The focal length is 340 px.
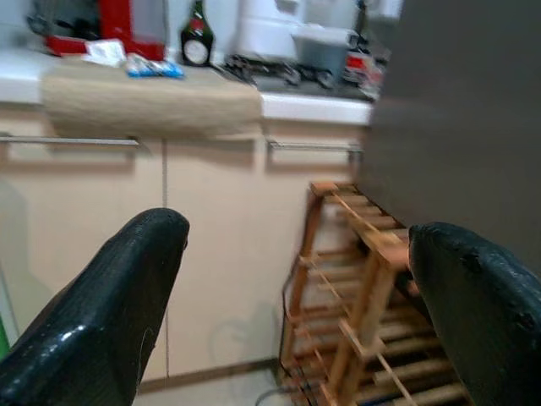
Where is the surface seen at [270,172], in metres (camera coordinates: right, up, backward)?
(0.000, 0.054, -0.703)

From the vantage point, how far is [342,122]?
0.691 m

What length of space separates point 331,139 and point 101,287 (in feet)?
2.228

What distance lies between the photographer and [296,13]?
883mm

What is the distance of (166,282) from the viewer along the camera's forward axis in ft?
0.285

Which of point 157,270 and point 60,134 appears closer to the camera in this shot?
point 157,270

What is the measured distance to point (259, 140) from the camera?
0.660m

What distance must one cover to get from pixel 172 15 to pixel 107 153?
24.78 inches

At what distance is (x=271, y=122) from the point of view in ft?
2.115

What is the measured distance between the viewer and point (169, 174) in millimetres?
640

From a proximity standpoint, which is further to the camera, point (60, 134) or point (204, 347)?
point (204, 347)

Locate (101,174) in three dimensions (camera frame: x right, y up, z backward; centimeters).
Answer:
(-29.8, 4.3, -60.2)

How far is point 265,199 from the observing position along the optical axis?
728 mm

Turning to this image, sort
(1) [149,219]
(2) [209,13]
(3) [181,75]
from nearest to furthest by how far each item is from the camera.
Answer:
(1) [149,219], (3) [181,75], (2) [209,13]

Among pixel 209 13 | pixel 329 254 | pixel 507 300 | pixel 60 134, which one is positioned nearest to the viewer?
pixel 507 300

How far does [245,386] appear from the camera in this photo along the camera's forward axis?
0.973 meters

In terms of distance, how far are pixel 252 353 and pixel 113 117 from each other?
72.1 cm

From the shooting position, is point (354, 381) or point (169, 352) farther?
point (169, 352)

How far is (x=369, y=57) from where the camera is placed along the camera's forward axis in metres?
0.981

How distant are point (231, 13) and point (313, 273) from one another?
2.680 feet

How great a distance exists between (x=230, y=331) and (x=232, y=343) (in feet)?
0.161

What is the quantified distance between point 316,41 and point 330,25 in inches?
5.99

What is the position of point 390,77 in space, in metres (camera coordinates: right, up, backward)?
(0.213, 0.218, -0.611)
